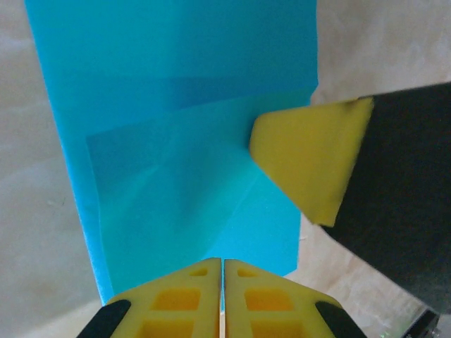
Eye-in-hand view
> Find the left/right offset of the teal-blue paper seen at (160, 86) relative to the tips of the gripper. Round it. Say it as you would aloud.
Two centimetres to the left.
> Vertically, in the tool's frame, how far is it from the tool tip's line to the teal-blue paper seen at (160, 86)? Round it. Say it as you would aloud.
Six centimetres up.
